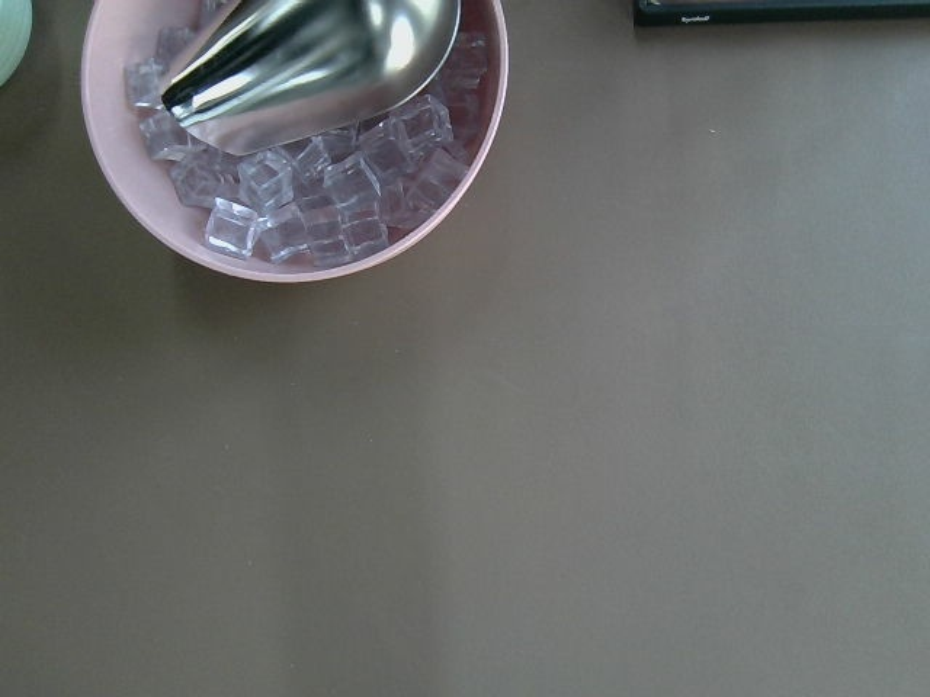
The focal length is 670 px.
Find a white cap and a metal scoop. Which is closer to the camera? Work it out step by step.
White cap: at (15, 44), depth: about 40.0 cm
Metal scoop: at (282, 71), depth: about 32.4 cm
Depths: 32.4 < 40.0
Closer: metal scoop
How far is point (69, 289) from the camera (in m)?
0.42
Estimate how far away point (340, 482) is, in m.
0.41
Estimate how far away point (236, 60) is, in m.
0.33
